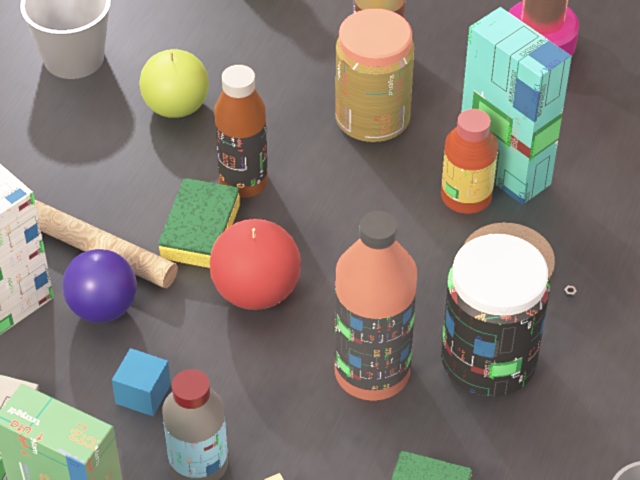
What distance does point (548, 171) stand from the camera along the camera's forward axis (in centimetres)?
159.0

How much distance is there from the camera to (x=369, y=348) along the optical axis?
4.553ft

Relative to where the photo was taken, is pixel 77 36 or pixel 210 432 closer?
pixel 210 432

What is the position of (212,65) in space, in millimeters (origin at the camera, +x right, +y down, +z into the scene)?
(-112, -183, 1720)

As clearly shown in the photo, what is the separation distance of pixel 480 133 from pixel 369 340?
25.3 centimetres

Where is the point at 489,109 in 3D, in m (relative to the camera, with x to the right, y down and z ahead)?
(0.160, -0.123, 1.550)

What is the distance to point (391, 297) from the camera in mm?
1341

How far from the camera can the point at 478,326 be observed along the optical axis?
4.501 feet

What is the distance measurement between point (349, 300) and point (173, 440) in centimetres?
18.4

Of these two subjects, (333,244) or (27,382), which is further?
(333,244)

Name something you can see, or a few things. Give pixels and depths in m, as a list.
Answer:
- bottle [469,163]: 1.534 m
- ball [99,285]: 1.453 m

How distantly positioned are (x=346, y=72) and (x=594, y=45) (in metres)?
0.310

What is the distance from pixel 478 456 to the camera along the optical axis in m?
1.408

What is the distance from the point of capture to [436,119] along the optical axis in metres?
1.669

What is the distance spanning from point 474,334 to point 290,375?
18.0 cm

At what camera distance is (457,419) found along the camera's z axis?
1.432m

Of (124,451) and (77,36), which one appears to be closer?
(124,451)

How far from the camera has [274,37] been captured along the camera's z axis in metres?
1.748
